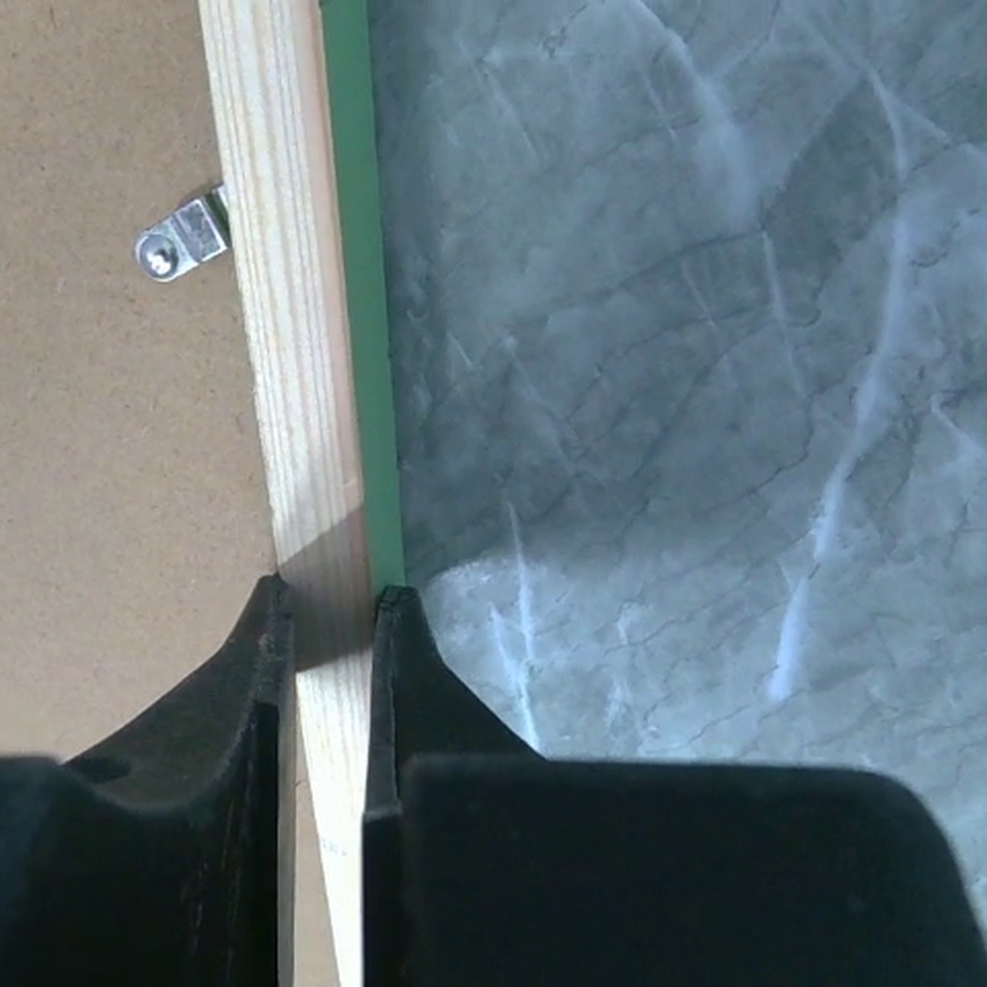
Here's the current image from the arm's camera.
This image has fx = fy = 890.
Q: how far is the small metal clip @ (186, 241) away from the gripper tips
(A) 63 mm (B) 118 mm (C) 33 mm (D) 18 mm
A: (A) 63 mm
